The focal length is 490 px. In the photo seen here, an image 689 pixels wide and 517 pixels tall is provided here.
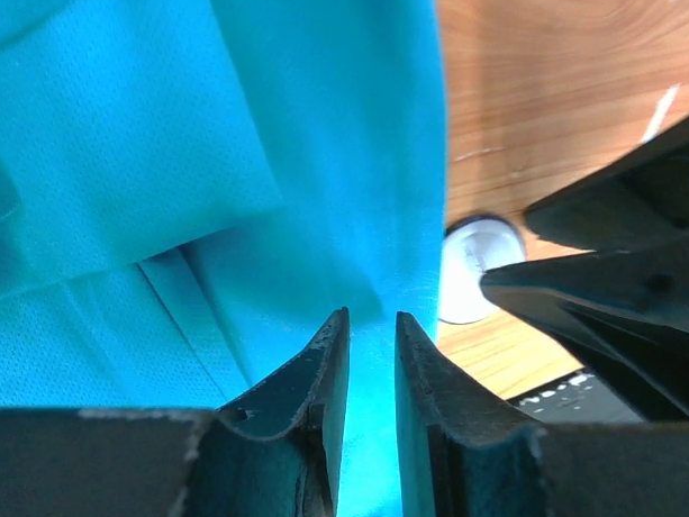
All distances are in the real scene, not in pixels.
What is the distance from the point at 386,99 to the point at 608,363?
100mm

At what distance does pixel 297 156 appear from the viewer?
134mm

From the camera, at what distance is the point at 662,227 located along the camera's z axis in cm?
13.0

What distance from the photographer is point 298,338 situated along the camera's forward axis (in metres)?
0.159

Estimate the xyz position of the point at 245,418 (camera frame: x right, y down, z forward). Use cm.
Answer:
(-1.4, 2.4, 7.2)

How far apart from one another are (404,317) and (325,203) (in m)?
0.040

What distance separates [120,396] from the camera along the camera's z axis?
145 millimetres

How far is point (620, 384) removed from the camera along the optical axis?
13.4 cm

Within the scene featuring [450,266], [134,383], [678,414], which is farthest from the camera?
[450,266]

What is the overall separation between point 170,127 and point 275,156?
0.088ft

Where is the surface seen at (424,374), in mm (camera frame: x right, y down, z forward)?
(16, 23, 94)

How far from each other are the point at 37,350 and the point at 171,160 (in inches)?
2.51

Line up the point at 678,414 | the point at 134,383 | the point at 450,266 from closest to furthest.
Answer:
the point at 678,414 → the point at 134,383 → the point at 450,266

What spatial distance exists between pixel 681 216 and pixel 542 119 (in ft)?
0.182

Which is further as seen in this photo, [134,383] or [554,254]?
[554,254]

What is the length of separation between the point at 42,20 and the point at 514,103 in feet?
0.416

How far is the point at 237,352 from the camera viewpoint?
0.504ft

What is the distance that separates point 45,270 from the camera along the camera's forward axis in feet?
0.413

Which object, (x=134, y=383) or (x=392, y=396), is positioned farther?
(x=392, y=396)

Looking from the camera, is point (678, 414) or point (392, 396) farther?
point (392, 396)

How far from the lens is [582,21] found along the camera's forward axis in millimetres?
148

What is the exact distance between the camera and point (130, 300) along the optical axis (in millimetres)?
136

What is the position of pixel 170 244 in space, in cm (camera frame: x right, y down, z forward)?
(-4.6, -0.4, 13.1)
